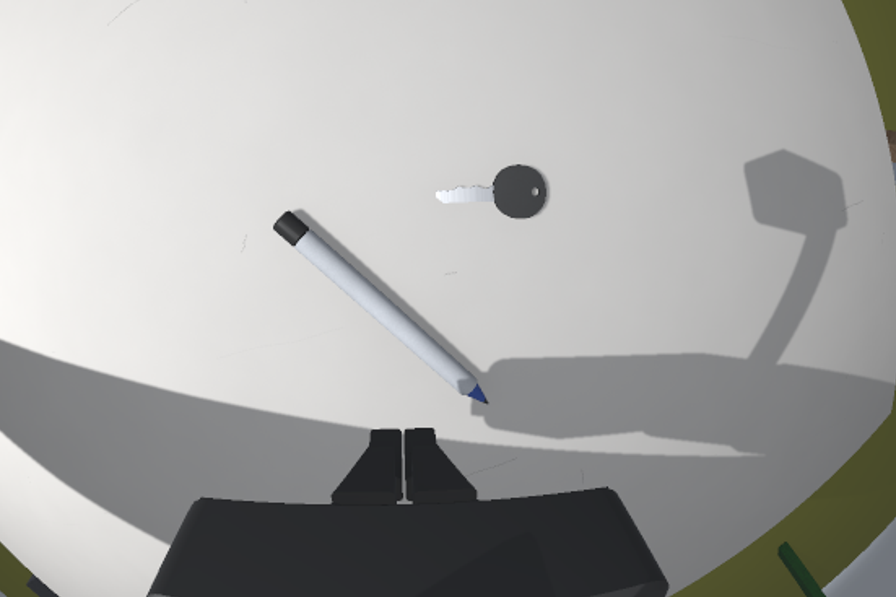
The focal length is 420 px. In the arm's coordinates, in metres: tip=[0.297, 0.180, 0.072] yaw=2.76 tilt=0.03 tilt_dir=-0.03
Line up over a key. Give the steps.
Key: at (506, 192)
Going straight down, the gripper lands at: (404, 361)
Offset right in the picture: about 0.046 m
Offset up in the picture: about 0.081 m
Picture right, in the arm's axes = (cos(yaw), sin(yaw)) = (cos(2.76), sin(2.76)) = (-0.928, 0.372)
Picture up, in the arm's axes = (-sin(yaw), cos(yaw)) = (-0.372, -0.928)
Move = offset right * picture right + offset up * picture up = 0.046 * (-0.928, 0.372) + 0.081 * (-0.372, -0.928) = (-0.073, -0.058) m
New position = tip + move = (0.297, 0.180) + (-0.073, -0.058) = (0.224, 0.122) m
Length of the move = sqrt((-0.073)^2 + (-0.058)^2) = 0.093 m
Already lined up (within 0.02 m)? 0.093 >= 0.02, so no
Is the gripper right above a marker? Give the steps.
Marker: at (378, 305)
Going straight down, the gripper lands at: (404, 361)
Offset right in the picture: about -0.010 m
Offset up in the picture: about 0.033 m
Picture right, in the arm's axes = (cos(yaw), sin(yaw)) = (cos(2.76), sin(2.76)) = (-0.928, 0.372)
Picture up, in the arm's axes = (-sin(yaw), cos(yaw)) = (-0.372, -0.928)
Move = offset right * picture right + offset up * picture up = -0.010 * (-0.928, 0.372) + 0.033 * (-0.372, -0.928) = (-0.003, -0.034) m
New position = tip + move = (0.297, 0.180) + (-0.003, -0.034) = (0.294, 0.146) m
Length of the move = sqrt((-0.003)^2 + (-0.034)^2) = 0.034 m
Lined up (within 0.02 m)? 0.034 >= 0.02, so no
